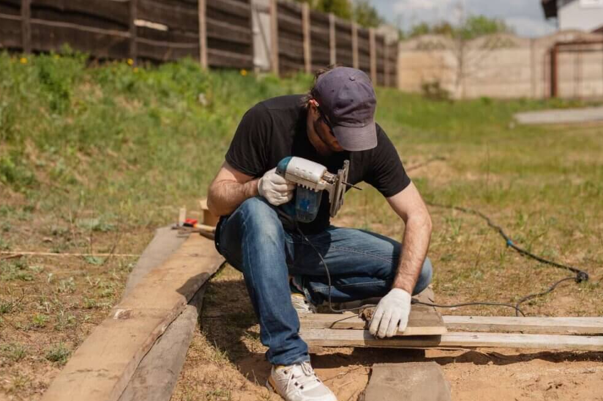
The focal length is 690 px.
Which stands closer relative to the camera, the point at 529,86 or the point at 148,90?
the point at 148,90

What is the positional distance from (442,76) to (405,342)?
22.8m

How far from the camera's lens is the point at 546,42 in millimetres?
24227

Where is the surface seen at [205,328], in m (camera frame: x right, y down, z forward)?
(-0.47, 0.64, 3.40)

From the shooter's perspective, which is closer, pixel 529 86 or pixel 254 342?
pixel 254 342

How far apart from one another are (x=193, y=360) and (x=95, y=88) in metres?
5.86

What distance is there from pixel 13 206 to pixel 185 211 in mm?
1406

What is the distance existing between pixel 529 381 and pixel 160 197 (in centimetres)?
422

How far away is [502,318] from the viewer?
313 centimetres

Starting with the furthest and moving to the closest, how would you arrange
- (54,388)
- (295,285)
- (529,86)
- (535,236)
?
(529,86), (535,236), (295,285), (54,388)

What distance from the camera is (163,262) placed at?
13.8 feet

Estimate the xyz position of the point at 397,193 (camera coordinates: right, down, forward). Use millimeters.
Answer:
(443, -33, 3178)

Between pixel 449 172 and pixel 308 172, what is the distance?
593 centimetres

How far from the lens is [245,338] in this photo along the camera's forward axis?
332 cm

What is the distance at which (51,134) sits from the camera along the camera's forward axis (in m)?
6.62

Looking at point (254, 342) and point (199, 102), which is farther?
point (199, 102)

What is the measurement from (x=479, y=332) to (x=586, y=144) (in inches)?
362

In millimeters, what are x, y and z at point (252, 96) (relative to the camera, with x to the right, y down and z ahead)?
(-828, -1765, 11599)

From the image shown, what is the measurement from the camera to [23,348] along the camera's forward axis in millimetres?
2798

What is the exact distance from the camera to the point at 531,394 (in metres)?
2.71

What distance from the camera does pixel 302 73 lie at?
595 inches

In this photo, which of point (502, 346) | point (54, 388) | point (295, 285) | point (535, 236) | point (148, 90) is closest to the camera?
point (54, 388)

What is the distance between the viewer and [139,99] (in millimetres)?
8676
